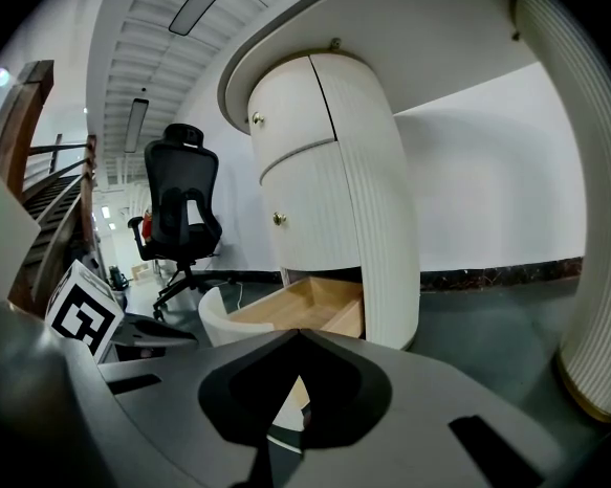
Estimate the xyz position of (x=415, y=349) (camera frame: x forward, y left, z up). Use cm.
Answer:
(32.8, -29.9, -28.4)

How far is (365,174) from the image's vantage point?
0.800ft

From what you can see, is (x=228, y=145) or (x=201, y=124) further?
(x=201, y=124)

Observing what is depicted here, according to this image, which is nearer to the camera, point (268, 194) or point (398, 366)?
point (398, 366)

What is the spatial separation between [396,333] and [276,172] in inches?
16.72

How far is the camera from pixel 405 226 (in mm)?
272

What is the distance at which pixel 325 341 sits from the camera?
86mm

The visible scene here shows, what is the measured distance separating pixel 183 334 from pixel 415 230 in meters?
0.458

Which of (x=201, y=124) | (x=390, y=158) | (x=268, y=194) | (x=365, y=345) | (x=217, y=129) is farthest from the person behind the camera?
(x=201, y=124)

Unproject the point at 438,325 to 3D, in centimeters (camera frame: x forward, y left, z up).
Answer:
(37.3, -41.7, -25.1)

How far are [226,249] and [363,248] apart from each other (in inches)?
50.76

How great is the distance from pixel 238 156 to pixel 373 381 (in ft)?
4.213

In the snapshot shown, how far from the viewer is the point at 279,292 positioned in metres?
0.416

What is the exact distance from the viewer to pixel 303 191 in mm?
274

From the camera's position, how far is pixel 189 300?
1000 mm

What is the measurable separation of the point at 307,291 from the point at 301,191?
0.325 meters

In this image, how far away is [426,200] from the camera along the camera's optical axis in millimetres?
522

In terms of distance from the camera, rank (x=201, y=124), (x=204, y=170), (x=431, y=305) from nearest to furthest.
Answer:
1. (x=431, y=305)
2. (x=204, y=170)
3. (x=201, y=124)

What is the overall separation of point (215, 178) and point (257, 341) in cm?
126.1

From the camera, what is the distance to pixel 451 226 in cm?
48.4

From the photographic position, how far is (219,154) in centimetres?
113.1

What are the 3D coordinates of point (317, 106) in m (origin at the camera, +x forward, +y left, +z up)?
(0.228, -0.020, 0.243)
